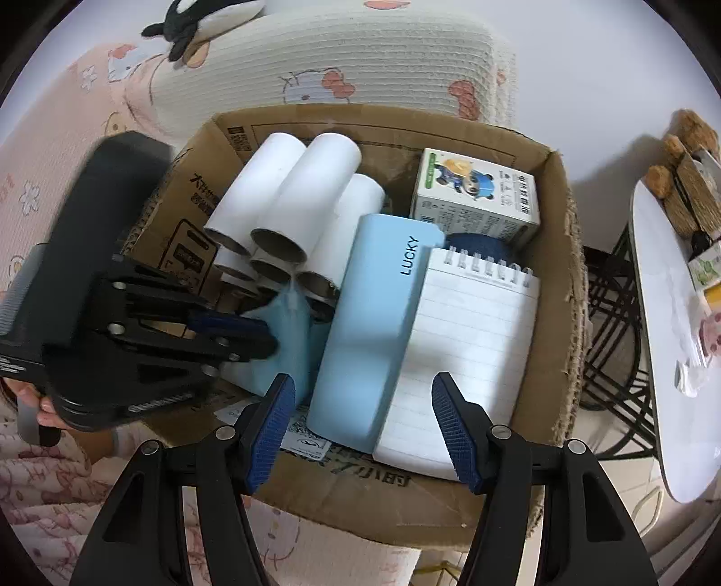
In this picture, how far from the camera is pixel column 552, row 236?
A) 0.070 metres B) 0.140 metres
B)
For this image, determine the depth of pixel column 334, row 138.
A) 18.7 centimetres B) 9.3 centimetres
A)
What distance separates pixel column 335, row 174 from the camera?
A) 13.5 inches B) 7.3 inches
B)
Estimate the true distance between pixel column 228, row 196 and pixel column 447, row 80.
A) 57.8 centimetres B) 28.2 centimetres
B)
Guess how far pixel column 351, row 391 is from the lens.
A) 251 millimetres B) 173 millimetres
B)
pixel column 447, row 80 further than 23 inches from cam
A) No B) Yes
A)
